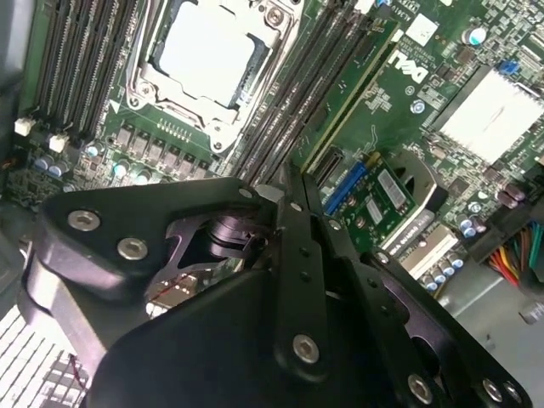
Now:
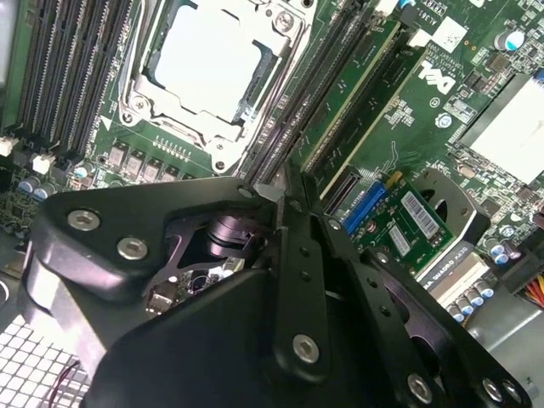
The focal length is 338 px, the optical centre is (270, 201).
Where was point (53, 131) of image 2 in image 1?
[67, 113]
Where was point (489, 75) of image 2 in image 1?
[457, 66]
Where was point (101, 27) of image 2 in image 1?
[111, 19]
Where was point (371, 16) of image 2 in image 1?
[352, 13]
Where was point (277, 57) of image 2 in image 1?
[269, 48]
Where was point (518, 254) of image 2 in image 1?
[484, 228]
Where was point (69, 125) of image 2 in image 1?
[81, 108]
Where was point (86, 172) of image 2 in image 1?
[96, 151]
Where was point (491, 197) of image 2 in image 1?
[461, 176]
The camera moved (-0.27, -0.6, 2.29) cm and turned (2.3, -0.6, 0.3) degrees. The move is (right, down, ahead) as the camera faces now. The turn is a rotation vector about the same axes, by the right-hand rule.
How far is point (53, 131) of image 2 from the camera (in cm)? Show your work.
In image 1: (67, 113)
Lens distortion: small
Without the rotation = (67, 113) rotated by (-2.3, 0.6, -0.3) degrees = (73, 129)
Shift in x = 73 - 53 = 20 px
Pixels from centre = 73 - 270 = -197 px
Depth = (focal length * move right - pixels from centre * move ahead) / shift = (338 * (-0.27) - (-197) * 2.29) / 20 = (-91.26 - (-451.13)) / 20 = 359.87 / 20 = 18.0 cm
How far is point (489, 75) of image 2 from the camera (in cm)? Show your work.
In image 1: (457, 66)
Lens distortion: small
Without the rotation = (457, 66) rotated by (-2.3, 0.6, -0.3) degrees = (458, 80)
Shift in x = 458 - 489 = -31 px
Pixels from centre = 458 - 270 = 188 px
Depth = (focal length * move right - pixels from centre * move ahead) / shift = (338 * (-0.27) - 188 * 2.29) / (-31) = (-91.26 - 430.52) / (-31) = -521.78 / (-31) = 16.8 cm
